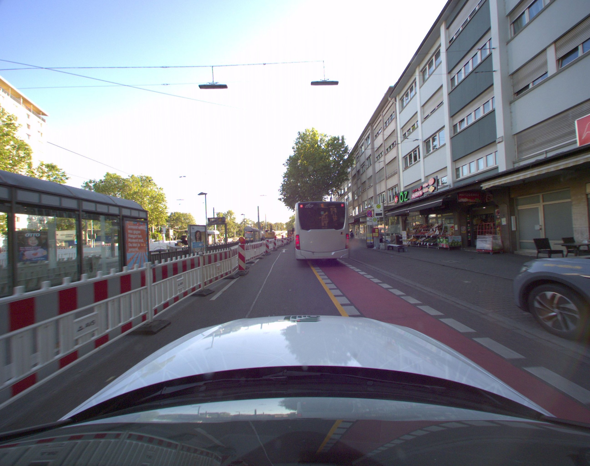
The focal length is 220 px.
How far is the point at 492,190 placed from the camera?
11417 millimetres

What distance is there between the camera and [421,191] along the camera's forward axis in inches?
577

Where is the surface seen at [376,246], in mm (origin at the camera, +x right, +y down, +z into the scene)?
(6510, 1226, 18574)

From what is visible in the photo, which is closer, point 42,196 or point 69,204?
point 42,196

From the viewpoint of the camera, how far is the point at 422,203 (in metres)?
14.1

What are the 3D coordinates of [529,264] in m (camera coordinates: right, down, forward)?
(3.61, 0.51, 3.46)

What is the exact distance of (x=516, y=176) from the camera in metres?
7.98

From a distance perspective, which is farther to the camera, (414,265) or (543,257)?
(414,265)

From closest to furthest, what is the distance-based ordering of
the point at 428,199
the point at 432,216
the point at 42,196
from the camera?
the point at 42,196
the point at 428,199
the point at 432,216

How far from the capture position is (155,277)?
3.91m

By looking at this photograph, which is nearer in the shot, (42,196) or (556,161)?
(42,196)

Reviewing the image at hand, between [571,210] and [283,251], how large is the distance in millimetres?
16625

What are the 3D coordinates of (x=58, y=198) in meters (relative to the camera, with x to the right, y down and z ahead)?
(-5.58, -0.75, 5.12)

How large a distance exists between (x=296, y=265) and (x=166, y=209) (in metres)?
58.1

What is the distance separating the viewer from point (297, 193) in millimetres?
35311

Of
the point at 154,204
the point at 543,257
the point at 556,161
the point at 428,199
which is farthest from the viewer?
the point at 154,204

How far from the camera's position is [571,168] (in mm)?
7851

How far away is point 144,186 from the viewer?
49.7 metres

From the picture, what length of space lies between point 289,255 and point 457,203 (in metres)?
11.4

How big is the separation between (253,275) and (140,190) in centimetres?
5234

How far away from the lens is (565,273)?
2.95m

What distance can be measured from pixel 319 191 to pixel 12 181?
29700 mm

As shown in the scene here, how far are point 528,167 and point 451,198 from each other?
6559mm
